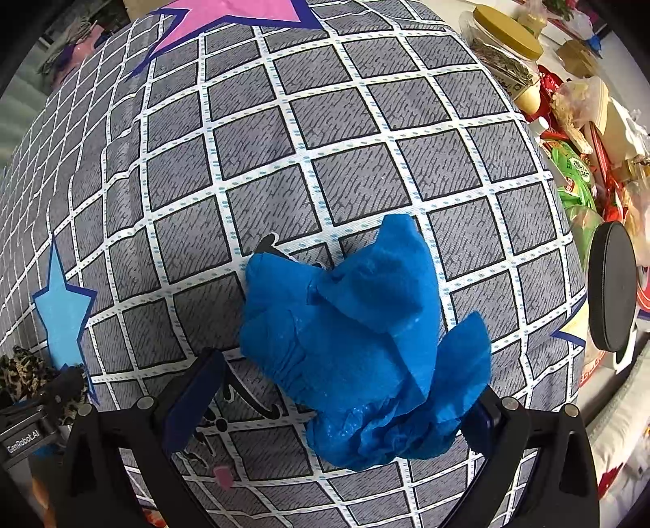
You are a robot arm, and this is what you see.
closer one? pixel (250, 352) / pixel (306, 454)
The closer one is pixel (250, 352).
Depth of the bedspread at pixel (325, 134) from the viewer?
Estimated at 13 centimetres.
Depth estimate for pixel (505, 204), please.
About 13 centimetres from the camera.
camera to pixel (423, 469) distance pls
13 centimetres or so.
